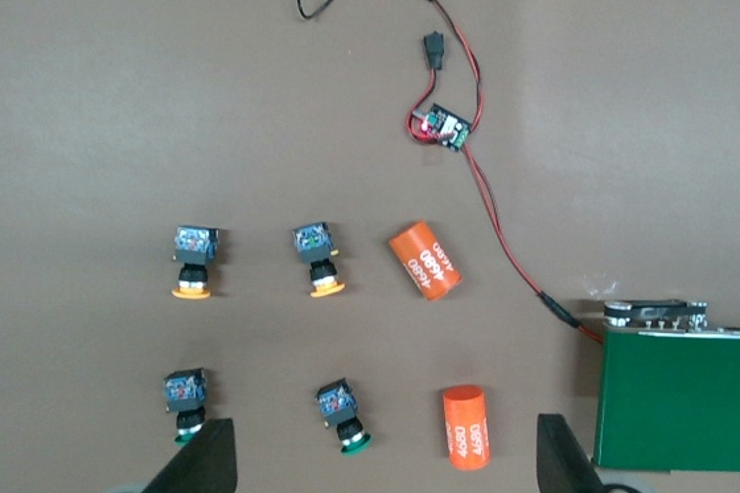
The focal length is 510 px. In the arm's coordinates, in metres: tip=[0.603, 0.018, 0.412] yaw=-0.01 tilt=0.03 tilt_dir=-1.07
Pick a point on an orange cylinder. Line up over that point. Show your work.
Orange cylinder: pixel (419, 249)
Going straight down, the gripper lands at: (406, 251)
Offset right in the image: about 0.014 m
Offset up in the image: about 0.002 m
Image right, in the arm's axes = (cos(yaw), sin(yaw)) = (cos(-0.01), sin(-0.01)) = (1.000, -0.010)
Image up, in the arm's axes = (-sin(yaw), cos(yaw)) = (0.010, 1.000)
Move = offset right * image right + offset up * image up = 0.014 * (1.000, -0.010) + 0.002 * (0.010, 1.000) = (0.014, 0.002) m
Target = tip + move = (0.603, 0.018) + (0.014, 0.002) = (0.617, 0.020) m
Length of the move = sqrt(0.014^2 + 0.002^2) = 0.014 m
Lined up before moving (within 0.02 m)? 0.014 < 0.02, so yes
